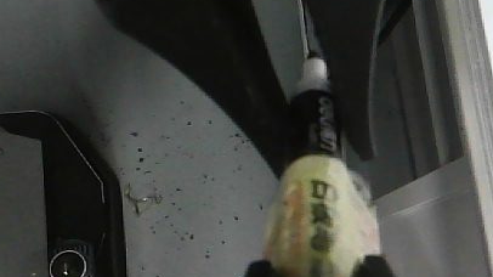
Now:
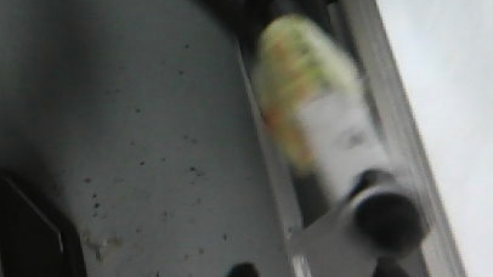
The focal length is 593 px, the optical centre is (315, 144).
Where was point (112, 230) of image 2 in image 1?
[152, 186]
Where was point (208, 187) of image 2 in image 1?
[250, 156]
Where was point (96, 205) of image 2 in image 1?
[140, 160]
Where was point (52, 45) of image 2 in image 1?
out of view
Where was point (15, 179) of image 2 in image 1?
[65, 125]
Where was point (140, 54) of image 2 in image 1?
hidden
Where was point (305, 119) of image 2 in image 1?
moved
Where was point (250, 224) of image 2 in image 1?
hidden
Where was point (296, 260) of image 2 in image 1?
hidden
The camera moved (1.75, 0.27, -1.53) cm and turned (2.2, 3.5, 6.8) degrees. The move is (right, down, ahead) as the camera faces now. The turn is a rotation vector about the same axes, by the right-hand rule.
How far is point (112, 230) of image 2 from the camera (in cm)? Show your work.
Match in image 1: (152, 186)
Lens distortion: small
Corrected for the turn = (152, 186) rotated by (-2.2, -3.5, -6.8) degrees = (119, 232)
Parallax in x = 119 − 112 = 7 px, too small to triangulate
Depth by eye ≈ 102.7 cm
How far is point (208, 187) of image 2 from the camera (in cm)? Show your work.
Match in image 1: (250, 156)
Lens distortion: small
Corrected for the turn = (250, 156) rotated by (-2.2, -3.5, -6.8) degrees = (216, 189)
Parallax in x = 216 − 208 = 8 px, too small to triangulate
Depth by eye ≈ 109.9 cm
